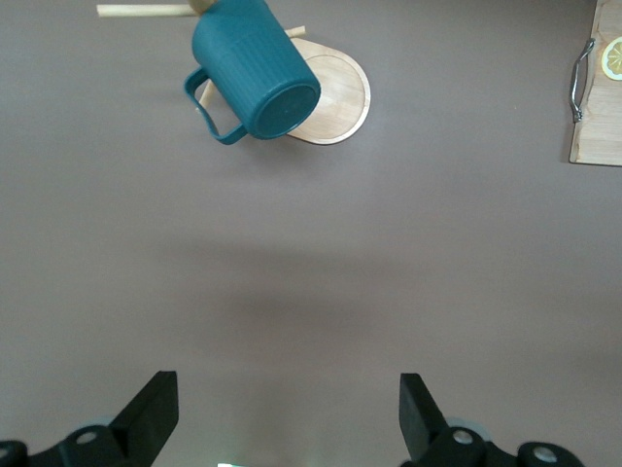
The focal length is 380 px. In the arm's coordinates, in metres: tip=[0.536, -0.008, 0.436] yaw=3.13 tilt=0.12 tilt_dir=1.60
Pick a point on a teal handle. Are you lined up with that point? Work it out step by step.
Teal handle: pixel (197, 77)
Where the gripper would land: (306, 219)
Offset right in the image: about -0.095 m
Offset up in the image: about 0.171 m
Image right, in the arm's axes = (cos(yaw), sin(yaw)) = (cos(3.13), sin(3.13)) = (-1.000, 0.012)
Image up, in the arm's axes = (-sin(yaw), cos(yaw)) = (-0.012, -1.000)
Move = offset right * image right + offset up * image up = -0.095 * (-1.000, 0.012) + 0.171 * (-0.012, -1.000) = (0.093, -0.172) m
New position = tip + move = (0.536, -0.008) + (0.093, -0.172) = (0.629, -0.180) m
Length of the move = sqrt(0.093^2 + (-0.172)^2) = 0.196 m
Lined up (within 0.02 m)? 0.196 >= 0.02, so no
